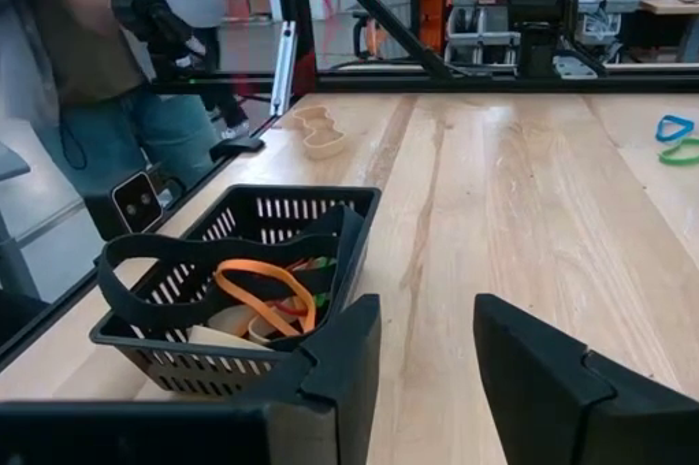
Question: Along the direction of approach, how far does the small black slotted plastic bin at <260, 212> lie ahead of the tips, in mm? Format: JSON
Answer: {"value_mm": 211}

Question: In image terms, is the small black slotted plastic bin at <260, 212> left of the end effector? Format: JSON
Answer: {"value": true}

